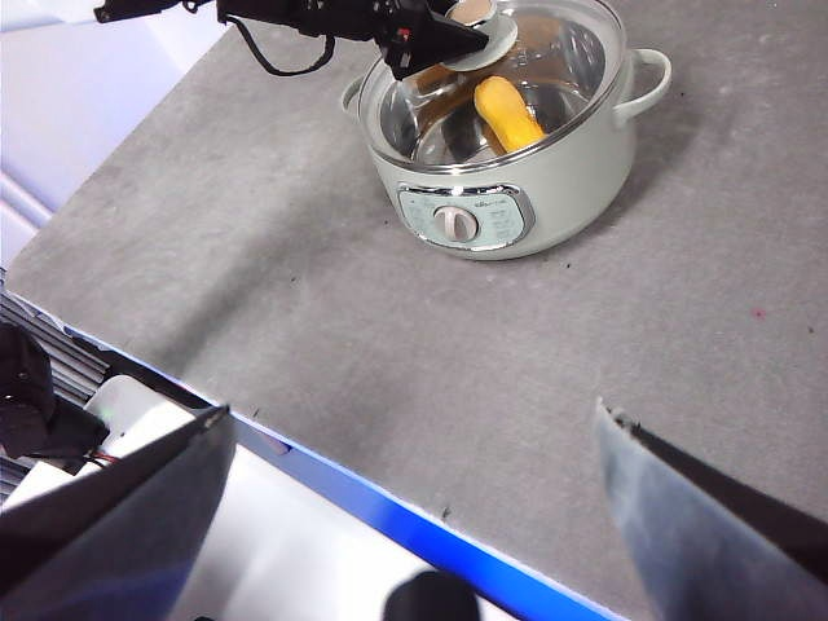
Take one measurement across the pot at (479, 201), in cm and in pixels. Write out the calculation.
Real span ≈ 25.2 cm
Edge pixels: (387, 192), (662, 54)
Span in the image = √((662 − 387)² + (192 − 54)²) = 308 px
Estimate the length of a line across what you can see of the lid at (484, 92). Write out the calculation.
Real span ≈ 22.4 cm
Edge pixels: (374, 148), (619, 25)
Span in the image = √((619 − 374)² + (148 − 25)²) = 274 px
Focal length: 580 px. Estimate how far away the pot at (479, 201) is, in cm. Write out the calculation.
Depth = focal length × real span / span in the image = 580 × 25.2 / 308 = 47.5 cm
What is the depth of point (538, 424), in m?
0.463
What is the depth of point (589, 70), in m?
0.514
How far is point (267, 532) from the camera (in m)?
0.492
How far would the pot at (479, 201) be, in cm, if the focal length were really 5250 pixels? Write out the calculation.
Depth = focal length × real span / span in the image = 5250 × 25.2 / 308 = 429.5 cm
